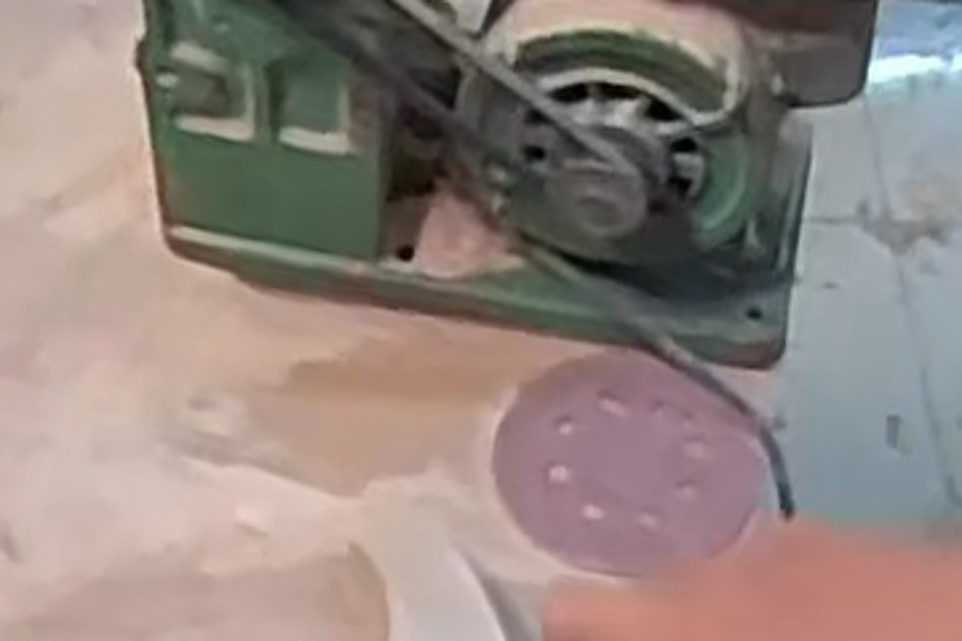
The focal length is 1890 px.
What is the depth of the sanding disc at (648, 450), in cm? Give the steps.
Edges: (491, 462), (767, 462)
True size: about 12.7 cm
Apparent size = 767 - 491 = 276 px
Depth = focal length * true size / apparent size = 1890 * 12.7 / 276 = 87.0 cm
